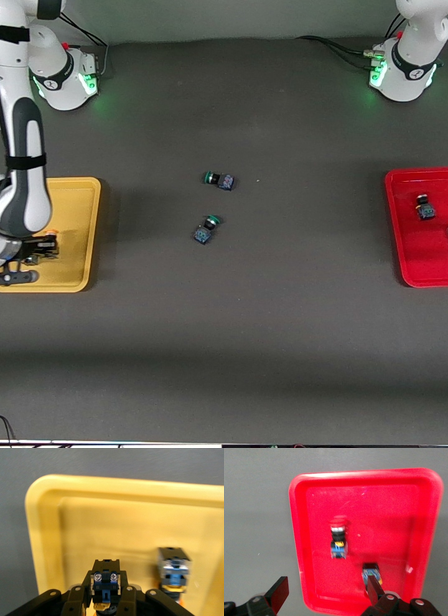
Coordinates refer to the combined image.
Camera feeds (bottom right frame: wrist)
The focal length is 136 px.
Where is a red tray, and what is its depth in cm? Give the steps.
Location: (381, 510)
Opposite edges: (295, 546), (432, 539)
Size in pixels = sqrt((432 - 295)**2 + (546 - 539)**2) = 137 px
True size ~ 26.5 cm
Depth = focal length * true size / size in pixels = 136 * 26.5 / 137 = 26.3 cm
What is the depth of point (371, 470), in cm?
24.4
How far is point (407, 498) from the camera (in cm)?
24.7
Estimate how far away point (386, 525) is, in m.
0.270
